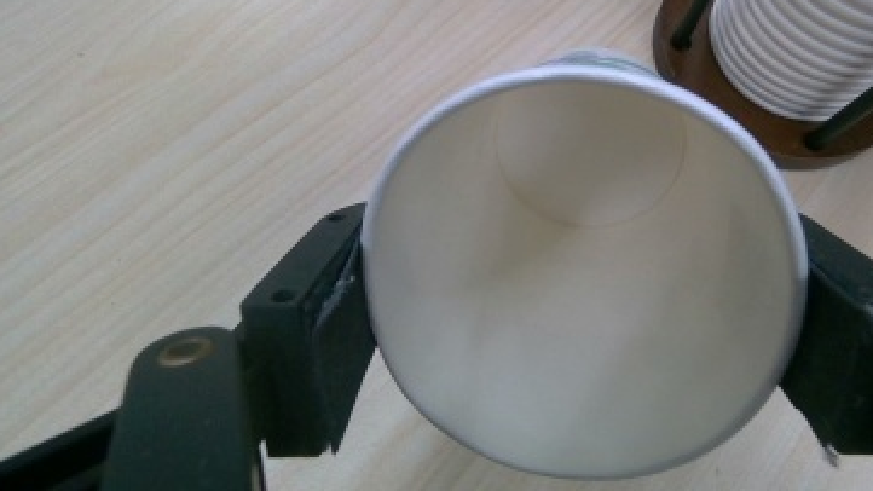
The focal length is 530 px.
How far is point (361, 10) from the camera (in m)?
0.22
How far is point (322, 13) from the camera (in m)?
0.22
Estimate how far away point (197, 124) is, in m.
0.20
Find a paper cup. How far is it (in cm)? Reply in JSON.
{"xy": [584, 250], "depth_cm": 12.8}
